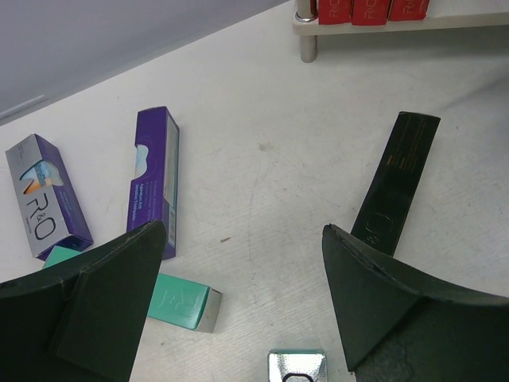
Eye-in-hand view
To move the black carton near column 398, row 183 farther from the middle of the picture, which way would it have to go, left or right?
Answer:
Right
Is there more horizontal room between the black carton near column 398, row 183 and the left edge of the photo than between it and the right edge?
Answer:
Yes
